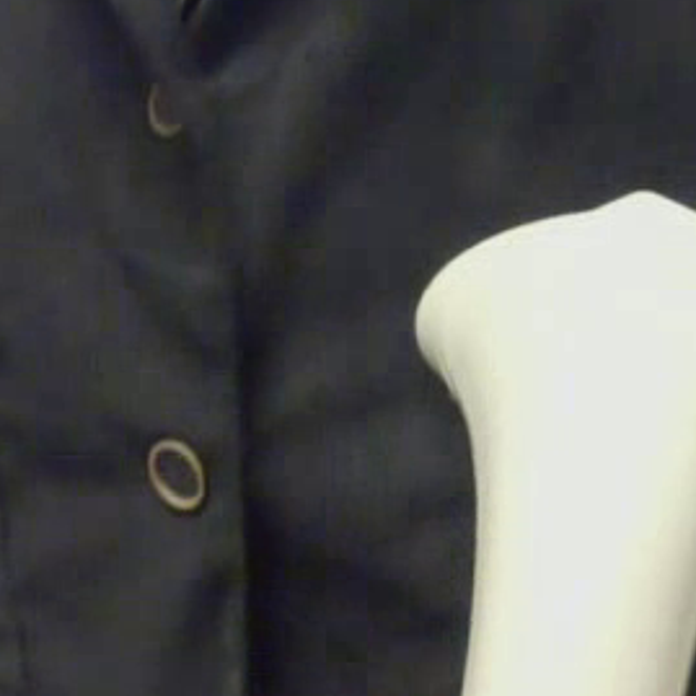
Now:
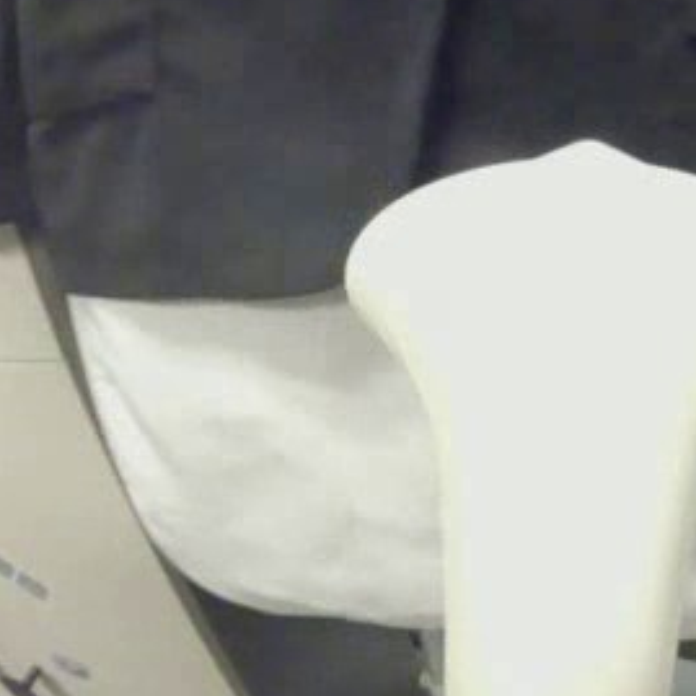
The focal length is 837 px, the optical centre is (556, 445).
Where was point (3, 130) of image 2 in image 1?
out of view
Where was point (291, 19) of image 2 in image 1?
[125, 636]
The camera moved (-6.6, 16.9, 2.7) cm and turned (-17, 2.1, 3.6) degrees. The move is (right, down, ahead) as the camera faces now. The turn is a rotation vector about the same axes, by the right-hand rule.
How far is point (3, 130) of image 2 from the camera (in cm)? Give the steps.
Same point in image 1: out of view, so can't triangulate
Estimated depth ≈ 26.9 cm
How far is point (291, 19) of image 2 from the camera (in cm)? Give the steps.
Same point in image 1: (125, 636)
Lens distortion: too large to triangulate
Estimated depth ≈ 23.1 cm
